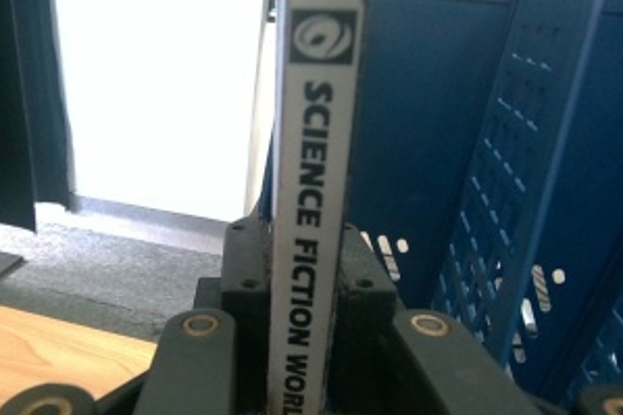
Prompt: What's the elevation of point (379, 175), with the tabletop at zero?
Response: approximately 0.172 m

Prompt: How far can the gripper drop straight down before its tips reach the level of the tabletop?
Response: approximately 0.199 m

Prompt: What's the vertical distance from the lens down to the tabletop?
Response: approximately 0.257 m

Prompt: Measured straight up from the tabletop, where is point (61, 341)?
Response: approximately 0.000 m

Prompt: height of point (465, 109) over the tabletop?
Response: approximately 0.211 m

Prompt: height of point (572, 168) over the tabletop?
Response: approximately 0.190 m

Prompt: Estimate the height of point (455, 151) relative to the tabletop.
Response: approximately 0.190 m

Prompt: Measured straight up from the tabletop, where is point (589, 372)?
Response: approximately 0.091 m

